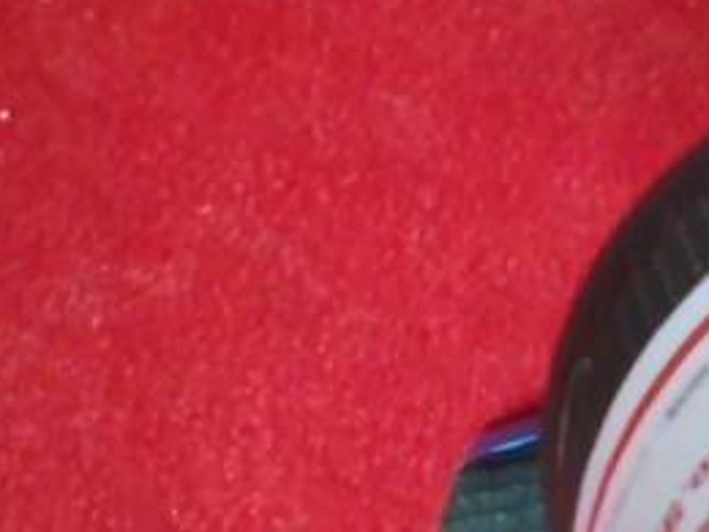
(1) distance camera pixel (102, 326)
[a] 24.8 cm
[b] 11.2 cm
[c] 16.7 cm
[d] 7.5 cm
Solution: [a]
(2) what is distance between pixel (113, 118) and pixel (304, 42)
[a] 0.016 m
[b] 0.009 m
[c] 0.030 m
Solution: [c]
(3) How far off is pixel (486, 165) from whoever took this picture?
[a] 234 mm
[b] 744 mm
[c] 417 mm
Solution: [a]
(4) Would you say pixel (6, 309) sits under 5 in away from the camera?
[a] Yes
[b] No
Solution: [b]
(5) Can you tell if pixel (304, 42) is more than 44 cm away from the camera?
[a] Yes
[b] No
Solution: [b]
